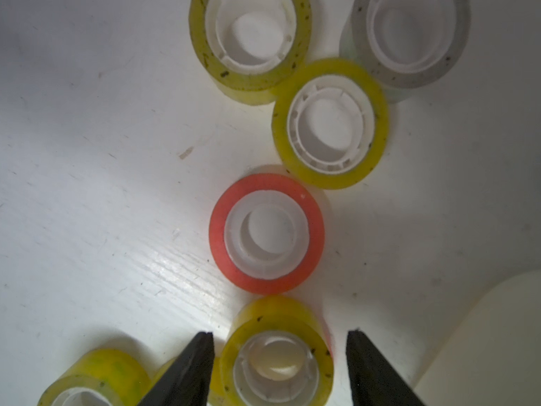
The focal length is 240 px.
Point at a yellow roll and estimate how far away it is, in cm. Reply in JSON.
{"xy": [250, 79], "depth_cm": 9.5}
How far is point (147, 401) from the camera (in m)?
0.061
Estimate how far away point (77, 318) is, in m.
0.120
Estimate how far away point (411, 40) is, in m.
0.106
